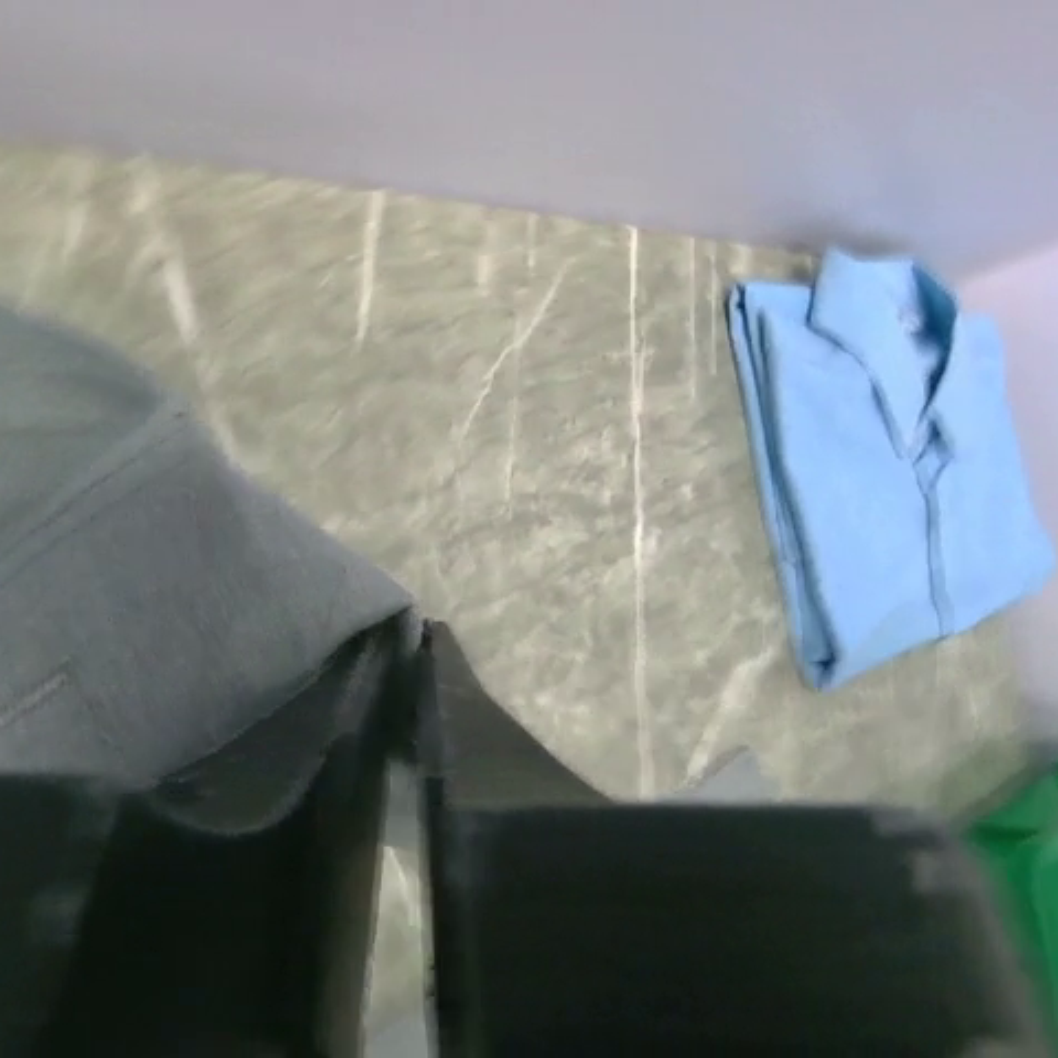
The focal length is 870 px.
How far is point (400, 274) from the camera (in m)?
0.330
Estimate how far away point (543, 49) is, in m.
0.257
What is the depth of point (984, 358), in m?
0.556
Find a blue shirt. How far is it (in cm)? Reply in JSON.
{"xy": [907, 530], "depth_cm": 47.9}
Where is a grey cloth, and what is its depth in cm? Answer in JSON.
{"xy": [9, 563], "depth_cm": 22.6}
